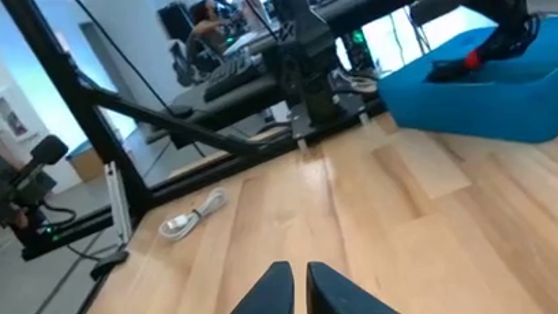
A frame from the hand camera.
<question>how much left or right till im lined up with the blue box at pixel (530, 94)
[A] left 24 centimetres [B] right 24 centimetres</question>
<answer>[B]</answer>
